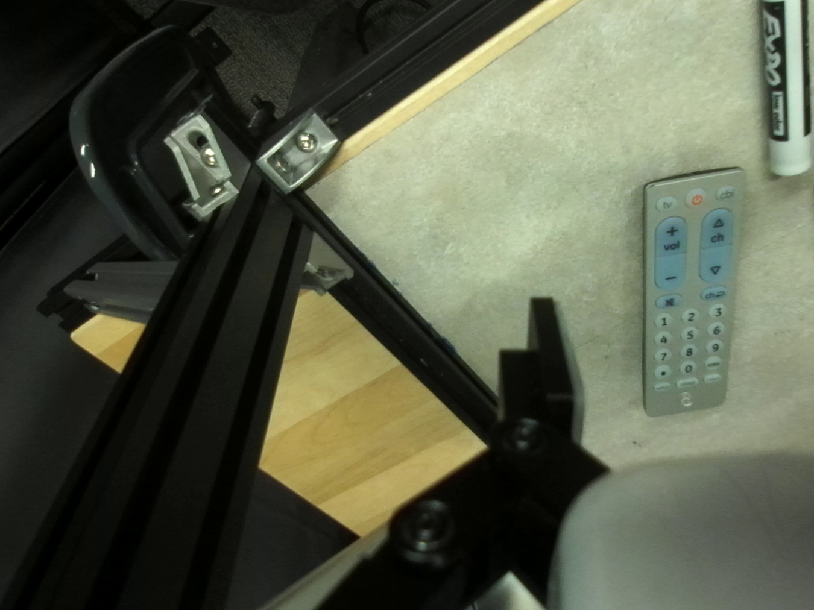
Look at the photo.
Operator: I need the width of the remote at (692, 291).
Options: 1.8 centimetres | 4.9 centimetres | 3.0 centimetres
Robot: 4.9 centimetres
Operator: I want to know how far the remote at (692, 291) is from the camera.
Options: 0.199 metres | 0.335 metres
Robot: 0.335 metres
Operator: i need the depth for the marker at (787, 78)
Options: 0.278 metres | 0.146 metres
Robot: 0.278 metres
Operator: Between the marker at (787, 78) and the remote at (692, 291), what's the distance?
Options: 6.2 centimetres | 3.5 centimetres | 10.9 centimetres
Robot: 10.9 centimetres
